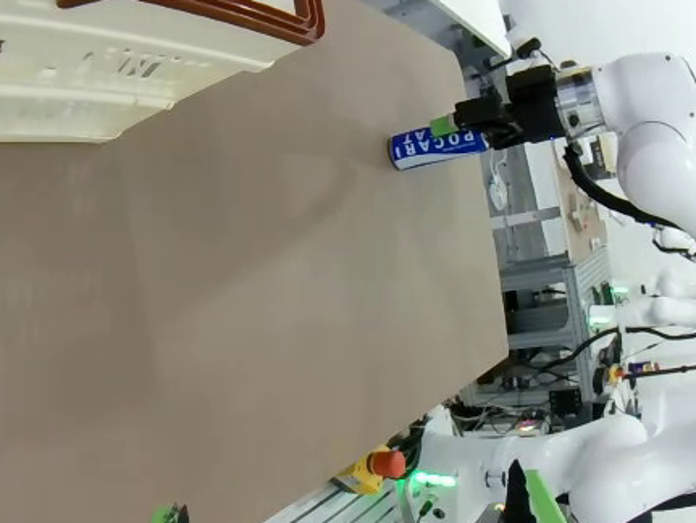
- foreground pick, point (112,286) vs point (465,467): Point (112,286).
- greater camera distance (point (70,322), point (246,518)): Point (246,518).
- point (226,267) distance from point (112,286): 122 mm.
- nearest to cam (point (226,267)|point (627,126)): Point (226,267).
